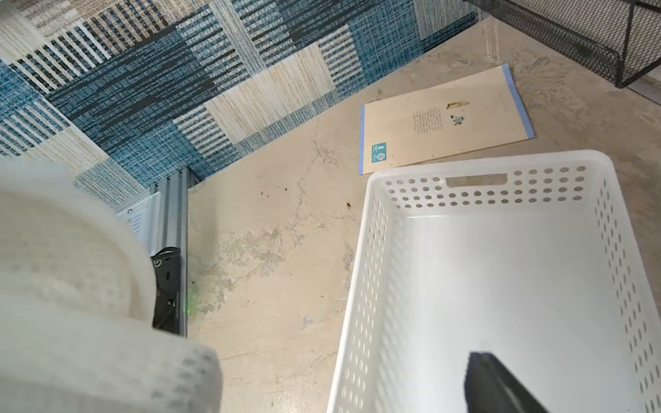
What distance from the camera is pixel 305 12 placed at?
25.14 inches

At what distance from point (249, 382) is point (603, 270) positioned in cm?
41.6

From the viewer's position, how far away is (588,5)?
0.476 m

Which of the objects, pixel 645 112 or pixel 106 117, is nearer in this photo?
pixel 645 112

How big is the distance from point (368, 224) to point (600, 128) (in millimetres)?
338

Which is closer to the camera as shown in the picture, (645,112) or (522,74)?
(645,112)

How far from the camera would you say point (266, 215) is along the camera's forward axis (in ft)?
1.998

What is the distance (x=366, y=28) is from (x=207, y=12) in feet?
0.984

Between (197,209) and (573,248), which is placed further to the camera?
(197,209)

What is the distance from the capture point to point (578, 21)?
1.627 ft

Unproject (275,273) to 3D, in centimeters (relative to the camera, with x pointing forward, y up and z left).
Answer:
(53.4, -8.9, 8.0)

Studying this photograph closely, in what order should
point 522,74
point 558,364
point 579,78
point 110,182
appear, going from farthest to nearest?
point 110,182, point 522,74, point 579,78, point 558,364

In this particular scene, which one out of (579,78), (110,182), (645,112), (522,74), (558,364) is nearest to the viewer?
(558,364)

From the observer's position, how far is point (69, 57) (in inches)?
23.15

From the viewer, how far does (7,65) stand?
57.1 centimetres

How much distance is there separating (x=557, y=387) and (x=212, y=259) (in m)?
0.493

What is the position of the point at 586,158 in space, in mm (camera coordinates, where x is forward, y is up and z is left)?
(350, 47, -264)

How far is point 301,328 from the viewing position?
1.541 ft

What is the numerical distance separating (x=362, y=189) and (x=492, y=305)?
0.247m

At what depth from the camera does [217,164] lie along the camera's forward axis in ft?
2.646

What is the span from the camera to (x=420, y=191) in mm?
452

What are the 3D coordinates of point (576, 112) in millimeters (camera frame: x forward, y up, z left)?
(479, 126, -350)

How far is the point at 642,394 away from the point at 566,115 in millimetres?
339
